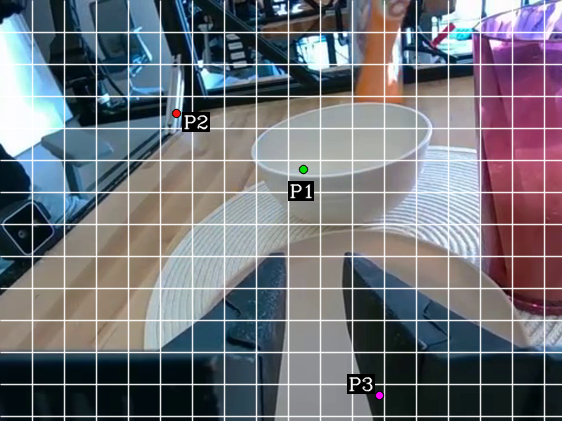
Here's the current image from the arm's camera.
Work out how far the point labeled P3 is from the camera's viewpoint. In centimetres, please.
8.1cm.
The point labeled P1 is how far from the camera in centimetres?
38.1cm.
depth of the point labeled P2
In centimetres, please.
63.4cm.
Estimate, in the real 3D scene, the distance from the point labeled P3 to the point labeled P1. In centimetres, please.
31.0cm.
